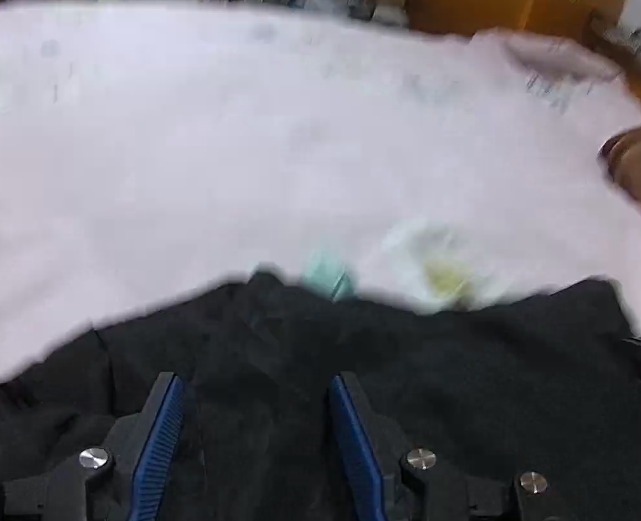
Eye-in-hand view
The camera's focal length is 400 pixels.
How far away does the pale pink flowered sheet at 162,172 sit from the point where this was shot?
26.9 cm.

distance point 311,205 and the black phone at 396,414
Black phone not visible.

